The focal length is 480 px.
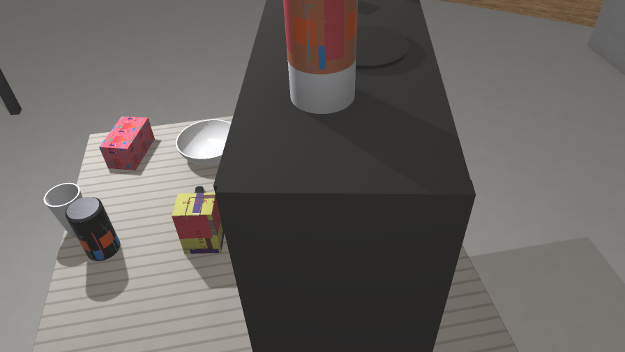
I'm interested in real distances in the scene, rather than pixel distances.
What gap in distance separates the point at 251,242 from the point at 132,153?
83.7cm

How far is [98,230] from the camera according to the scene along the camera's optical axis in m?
0.909

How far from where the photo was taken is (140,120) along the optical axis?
3.925 ft

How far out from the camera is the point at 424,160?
1.243ft

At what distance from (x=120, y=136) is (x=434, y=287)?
938 mm

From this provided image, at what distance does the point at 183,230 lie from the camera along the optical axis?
0.920 meters

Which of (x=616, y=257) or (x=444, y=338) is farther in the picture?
(x=616, y=257)

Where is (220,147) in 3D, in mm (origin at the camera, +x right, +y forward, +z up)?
(-232, 1211, 73)

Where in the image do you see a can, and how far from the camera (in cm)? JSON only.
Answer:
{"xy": [93, 228], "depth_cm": 90.0}

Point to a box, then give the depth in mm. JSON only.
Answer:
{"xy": [127, 143], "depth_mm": 1130}

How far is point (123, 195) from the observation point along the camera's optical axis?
1098 mm

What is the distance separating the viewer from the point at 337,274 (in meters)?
0.422

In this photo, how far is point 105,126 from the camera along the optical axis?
8.742 ft

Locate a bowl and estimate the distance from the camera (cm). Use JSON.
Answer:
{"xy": [204, 141], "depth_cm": 122.1}

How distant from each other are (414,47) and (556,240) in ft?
5.759

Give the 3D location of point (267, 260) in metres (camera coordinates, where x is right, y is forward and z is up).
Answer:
(-0.038, 0.412, -0.072)

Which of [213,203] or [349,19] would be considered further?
[213,203]

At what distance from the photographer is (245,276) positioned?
43.0cm

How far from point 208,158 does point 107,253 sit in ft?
0.974
